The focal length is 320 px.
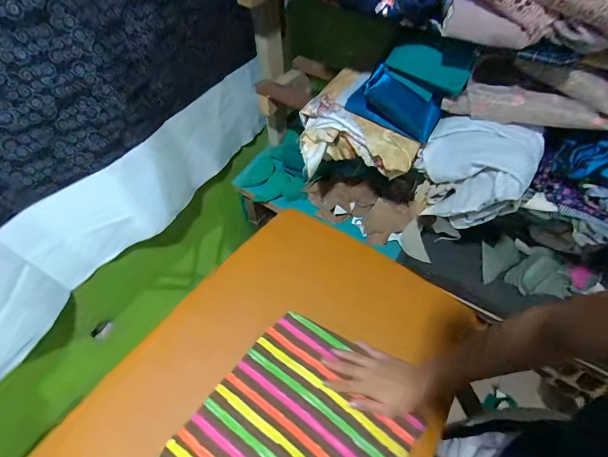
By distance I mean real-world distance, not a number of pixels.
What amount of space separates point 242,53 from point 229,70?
0.05 m

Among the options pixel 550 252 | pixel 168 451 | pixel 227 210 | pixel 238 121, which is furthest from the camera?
pixel 227 210

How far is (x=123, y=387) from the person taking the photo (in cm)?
67.6

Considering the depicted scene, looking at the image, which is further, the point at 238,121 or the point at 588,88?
the point at 238,121

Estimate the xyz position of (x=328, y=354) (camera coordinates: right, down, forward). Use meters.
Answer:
(0.042, 0.212, 0.544)

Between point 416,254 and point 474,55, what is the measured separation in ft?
1.46

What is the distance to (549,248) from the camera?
0.80 meters

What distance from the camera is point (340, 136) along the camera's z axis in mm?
652

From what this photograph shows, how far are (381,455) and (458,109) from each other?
1.833 ft

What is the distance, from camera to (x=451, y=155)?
55.8cm

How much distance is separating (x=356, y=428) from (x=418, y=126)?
0.53 metres

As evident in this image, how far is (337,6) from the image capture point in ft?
1.65

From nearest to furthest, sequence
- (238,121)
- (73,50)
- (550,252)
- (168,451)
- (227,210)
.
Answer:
(168,451)
(73,50)
(550,252)
(238,121)
(227,210)

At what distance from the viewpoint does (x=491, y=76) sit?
50.9 cm

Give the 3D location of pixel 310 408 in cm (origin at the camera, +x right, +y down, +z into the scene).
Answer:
(1.0, 27.8, 49.8)

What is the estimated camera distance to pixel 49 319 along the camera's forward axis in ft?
2.16

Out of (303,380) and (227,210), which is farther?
(227,210)

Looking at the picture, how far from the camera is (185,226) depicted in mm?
1171

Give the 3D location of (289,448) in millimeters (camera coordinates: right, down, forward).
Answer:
(-22, 319, 465)

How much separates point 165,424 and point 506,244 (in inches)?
35.21

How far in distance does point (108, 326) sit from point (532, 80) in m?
1.11

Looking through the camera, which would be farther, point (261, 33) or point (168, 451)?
point (261, 33)

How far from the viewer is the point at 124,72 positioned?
0.58m
